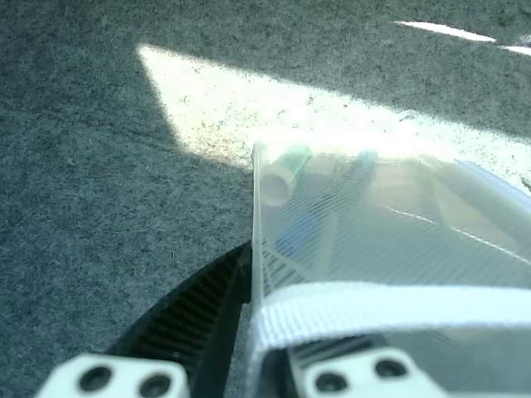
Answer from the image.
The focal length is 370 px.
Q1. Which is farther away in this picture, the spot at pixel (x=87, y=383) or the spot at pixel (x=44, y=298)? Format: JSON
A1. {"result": "spot at pixel (x=44, y=298)"}

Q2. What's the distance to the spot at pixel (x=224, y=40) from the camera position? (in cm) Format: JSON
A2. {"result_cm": 28.8}

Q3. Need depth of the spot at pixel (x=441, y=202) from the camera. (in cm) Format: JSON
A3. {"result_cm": 25.7}

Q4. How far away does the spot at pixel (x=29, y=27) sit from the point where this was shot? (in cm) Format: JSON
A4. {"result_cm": 29.0}

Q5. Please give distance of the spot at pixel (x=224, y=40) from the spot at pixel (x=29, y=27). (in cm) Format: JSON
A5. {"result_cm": 15.1}

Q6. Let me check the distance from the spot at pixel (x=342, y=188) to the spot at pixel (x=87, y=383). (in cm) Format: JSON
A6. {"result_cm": 21.4}

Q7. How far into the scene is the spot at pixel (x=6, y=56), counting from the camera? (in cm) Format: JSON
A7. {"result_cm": 28.6}

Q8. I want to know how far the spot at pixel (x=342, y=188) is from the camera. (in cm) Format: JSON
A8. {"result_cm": 26.2}

